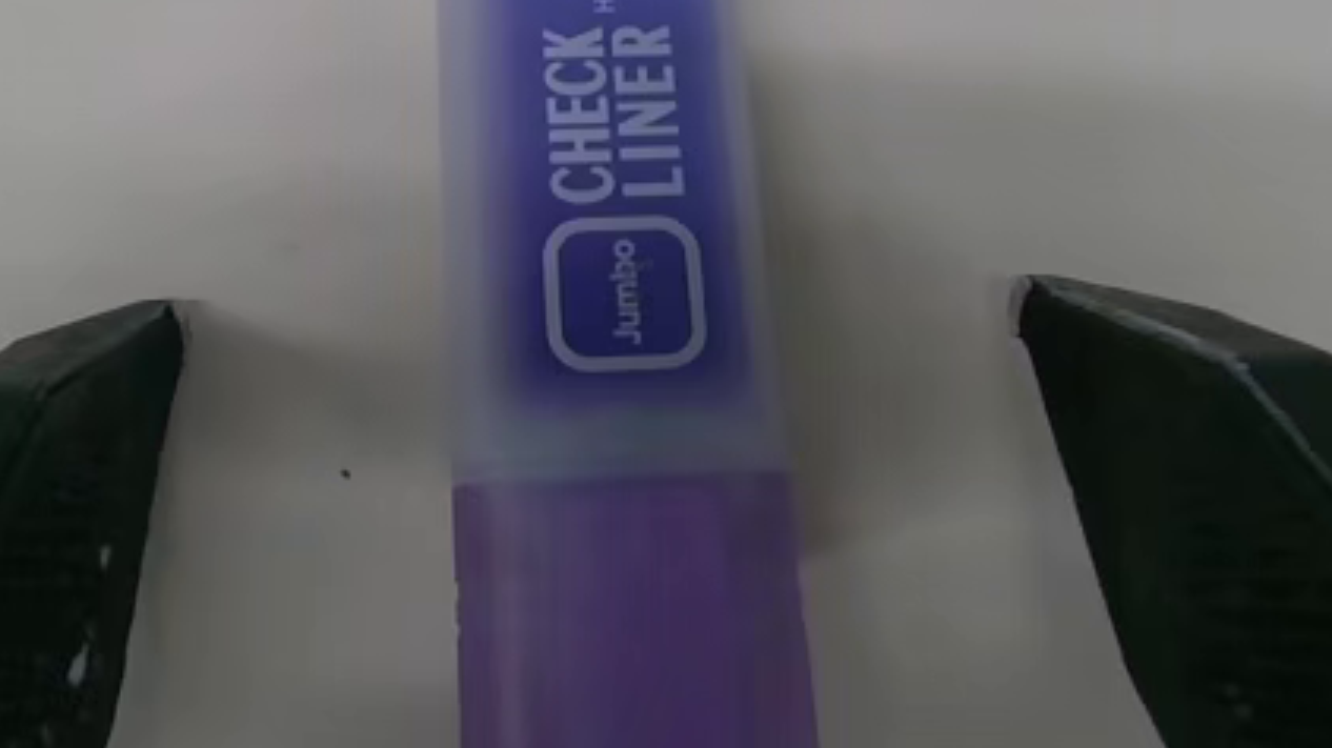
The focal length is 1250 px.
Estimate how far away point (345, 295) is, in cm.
10.4
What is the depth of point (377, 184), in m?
0.107
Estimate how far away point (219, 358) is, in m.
0.102
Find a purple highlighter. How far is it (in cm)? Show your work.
Pixel: (610, 389)
Edges: (456, 295), (755, 276)
Size in the image = √((755 − 456)² + (295 − 276)²) = 300 px
Actual size ≈ 2.2 cm
Depth = focal length × actual size ÷ size in the image = 1250 × 2.2 ÷ 300 = 9.2 cm
